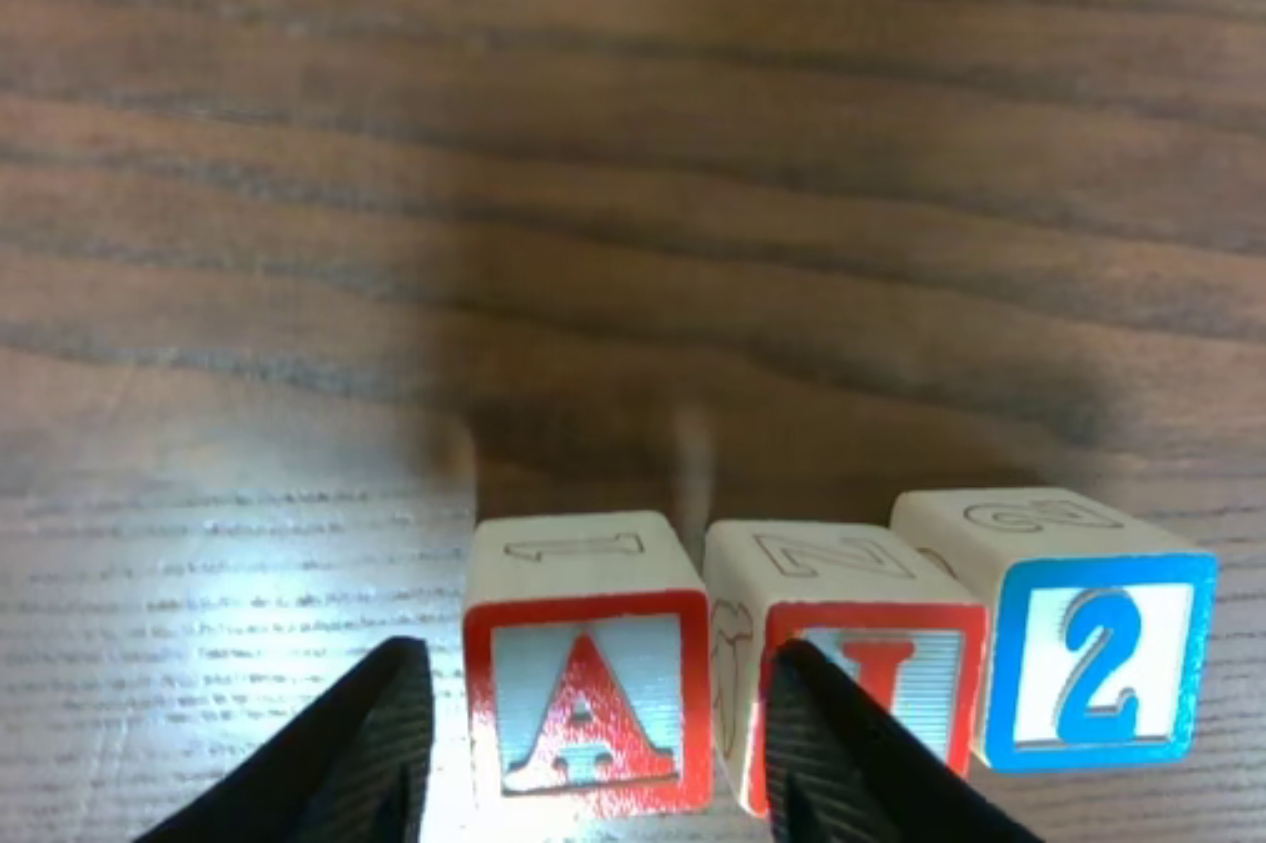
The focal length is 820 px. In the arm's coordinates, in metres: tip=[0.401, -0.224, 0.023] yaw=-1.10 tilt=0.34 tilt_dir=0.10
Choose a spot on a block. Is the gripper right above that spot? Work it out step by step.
Block: pixel (589, 596)
Going straight down, the gripper lands at: (583, 681)
Error right in the picture ≈ 0.001 m
Error up in the picture ≈ 0.012 m
Picture right, in the arm's axes = (cos(yaw), sin(yaw)) = (cos(-1.10), sin(-1.10)) = (0.454, -0.891)
Picture up, in the arm's axes = (-sin(yaw), cos(yaw)) = (0.891, 0.454)
Move = error right * picture right + error up * picture up = 0.001 * (0.454, -0.891) + 0.012 * (0.891, 0.454) = (0.011, 0.005) m
Target = tip + move = (0.401, -0.224) + (0.011, 0.005) = (0.412, -0.219) m
Distance to move = sqrt(0.011^2 + 0.005^2) = 0.012 m
Lined up (within 0.02 m)? 0.012 < 0.02, so yes
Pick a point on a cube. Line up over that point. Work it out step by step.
Cube: pixel (831, 584)
Going straight down, the gripper lands at: (583, 681)
Error right in the picture ≈ 0.033 m
Error up in the picture ≈ 0.009 m
Picture right, in the arm's axes = (cos(yaw), sin(yaw)) = (cos(-1.10), sin(-1.10)) = (0.454, -0.891)
Picture up, in the arm's axes = (-sin(yaw), cos(yaw)) = (0.891, 0.454)
Move = error right * picture right + error up * picture up = 0.033 * (0.454, -0.891) + 0.009 * (0.891, 0.454) = (0.023, -0.025) m
Target = tip + move = (0.401, -0.224) + (0.023, -0.025) = (0.424, -0.249) m
Distance to move = sqrt(0.023^2 + (-0.025)^2) = 0.034 m
Lined up already (within 0.02 m)? 0.034 >= 0.02, so no
